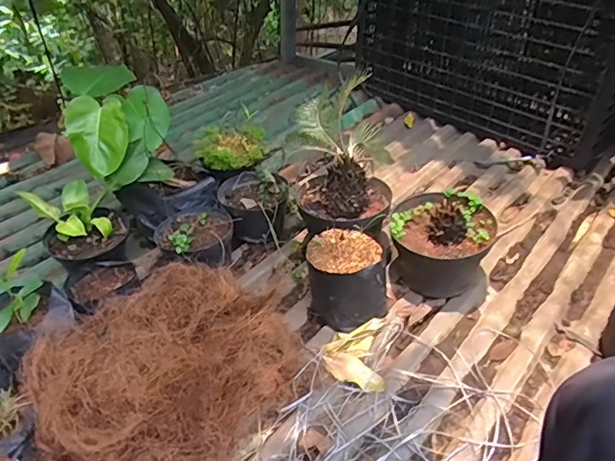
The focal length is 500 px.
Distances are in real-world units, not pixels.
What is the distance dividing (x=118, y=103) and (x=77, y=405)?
593 mm

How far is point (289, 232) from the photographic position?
1.226 m

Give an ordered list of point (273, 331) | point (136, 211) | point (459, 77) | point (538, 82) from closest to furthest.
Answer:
1. point (273, 331)
2. point (136, 211)
3. point (538, 82)
4. point (459, 77)

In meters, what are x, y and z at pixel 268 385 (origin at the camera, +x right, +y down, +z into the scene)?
(-0.064, 0.258, 0.824)

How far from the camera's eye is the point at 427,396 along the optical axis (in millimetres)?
878

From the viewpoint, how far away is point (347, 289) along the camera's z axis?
3.030 ft

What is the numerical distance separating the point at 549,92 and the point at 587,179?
10.64 inches

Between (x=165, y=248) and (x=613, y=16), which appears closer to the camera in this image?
(x=165, y=248)

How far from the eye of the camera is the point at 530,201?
4.305 feet

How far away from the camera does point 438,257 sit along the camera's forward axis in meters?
0.958

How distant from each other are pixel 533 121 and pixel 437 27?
0.434 metres

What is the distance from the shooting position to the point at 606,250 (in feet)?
3.816

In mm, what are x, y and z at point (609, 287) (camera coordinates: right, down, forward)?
(655, 123, 1075)

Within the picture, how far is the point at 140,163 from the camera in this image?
103.4cm

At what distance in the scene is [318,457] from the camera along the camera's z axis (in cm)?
77.4

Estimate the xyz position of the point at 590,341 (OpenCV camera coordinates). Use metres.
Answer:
(0.540, 0.212, 0.944)

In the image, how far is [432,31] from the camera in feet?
5.262

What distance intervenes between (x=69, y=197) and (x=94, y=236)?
0.308 ft

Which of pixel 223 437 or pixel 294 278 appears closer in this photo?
pixel 223 437

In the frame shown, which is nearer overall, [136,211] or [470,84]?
[136,211]

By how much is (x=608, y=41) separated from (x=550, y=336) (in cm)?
85.1

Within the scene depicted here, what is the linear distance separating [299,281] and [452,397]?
39.2cm

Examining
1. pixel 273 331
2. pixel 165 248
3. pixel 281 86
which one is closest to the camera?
pixel 273 331
